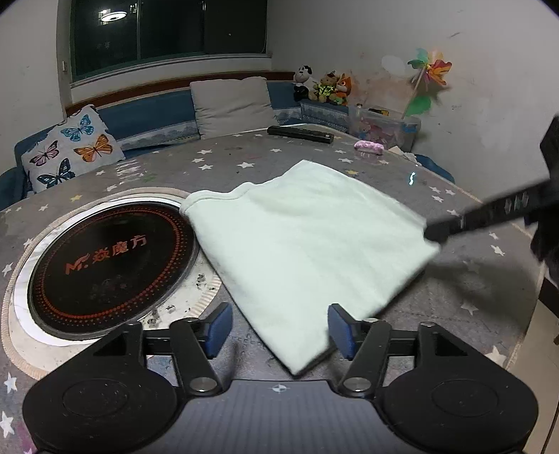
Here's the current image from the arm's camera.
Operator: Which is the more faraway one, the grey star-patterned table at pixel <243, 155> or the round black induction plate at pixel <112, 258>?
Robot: the grey star-patterned table
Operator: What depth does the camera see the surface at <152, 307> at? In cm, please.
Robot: 21 centimeters
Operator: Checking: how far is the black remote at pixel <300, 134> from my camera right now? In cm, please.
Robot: 61 centimeters
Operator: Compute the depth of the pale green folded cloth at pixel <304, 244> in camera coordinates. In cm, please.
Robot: 23 centimeters
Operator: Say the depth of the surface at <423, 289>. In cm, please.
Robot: 22 centimeters
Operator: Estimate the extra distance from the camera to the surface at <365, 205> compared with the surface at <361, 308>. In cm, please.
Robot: 9 centimeters
